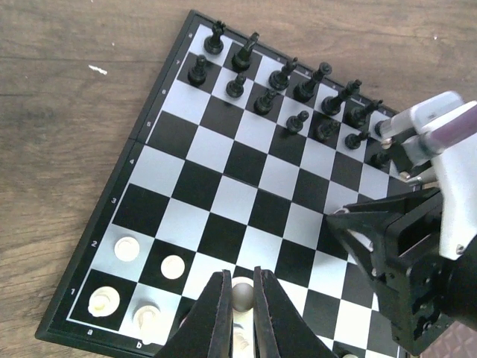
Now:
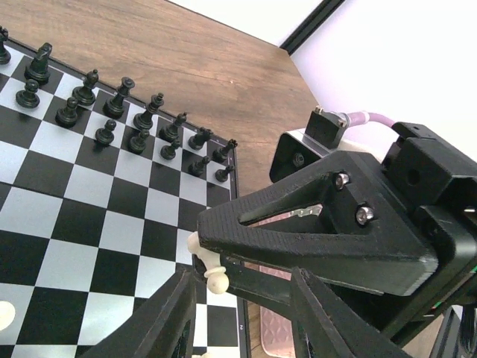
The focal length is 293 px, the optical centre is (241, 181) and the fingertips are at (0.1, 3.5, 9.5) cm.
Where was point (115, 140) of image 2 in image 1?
[304, 129]
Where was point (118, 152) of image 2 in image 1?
[305, 141]
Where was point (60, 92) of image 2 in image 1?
[259, 77]
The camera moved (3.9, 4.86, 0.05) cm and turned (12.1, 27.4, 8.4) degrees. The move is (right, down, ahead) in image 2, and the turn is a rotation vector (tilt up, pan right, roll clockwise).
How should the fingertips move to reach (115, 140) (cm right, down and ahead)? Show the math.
Same point in image 1: (304, 129)
Lens distortion: small
Corrected for the turn = (304, 129) rotated by (-12.1, -27.4, -8.4) degrees = (157, 194)
Disparity in y = 194 - 140 = 54 px
Pixels from centre = 194 - 181 = 13 px
Depth = (focal length * move down - pixels from centre * move ahead) / disparity = (293 * 4.86 - 13 * 0.05) / 54 = (1423.98 - 0.65) / 54 = 1423.33 / 54 = 26.4 cm
Right of the camera = (x - centre x) * depth / focal length = (115 - 241) * 26.4 / 293 = -11.4 cm
Down from the camera = (y - centre y) * depth / focal length = (140 - 181) * 26.4 / 293 = -3.7 cm
Offset = (right, down, depth) - fingertips = (-11.4, -3.7, 26.4) - (0.1, 3.5, 9.5) = (-11.5, -7.2, 16.9) cm
Between the fingers? no
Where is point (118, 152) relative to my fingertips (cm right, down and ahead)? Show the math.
Same point in image 1: (305, 141)
Lens distortion: small
Corrected for the turn = (305, 141) rotated by (-12.1, -27.4, -8.4) degrees = (160, 206)
Disparity in y = 206 - 152 = 54 px
Pixels from centre = 206 - 181 = 25 px
Depth = (focal length * move down - pixels from centre * move ahead) / disparity = (293 * 4.86 - 25 * 0.05) / 54 = (1423.98 - 1.25) / 54 = 1422.73 / 54 = 26.3 cm
Right of the camera = (x - centre x) * depth / focal length = (118 - 241) * 26.3 / 293 = -11.0 cm
Down from the camera = (y - centre y) * depth / focal length = (152 - 181) * 26.3 / 293 = -2.6 cm
Offset = (right, down, depth) - fingertips = (-11.0, -2.6, 26.3) - (0.1, 3.5, 9.5) = (-11.1, -6.1, 16.8) cm
Between the fingers? no
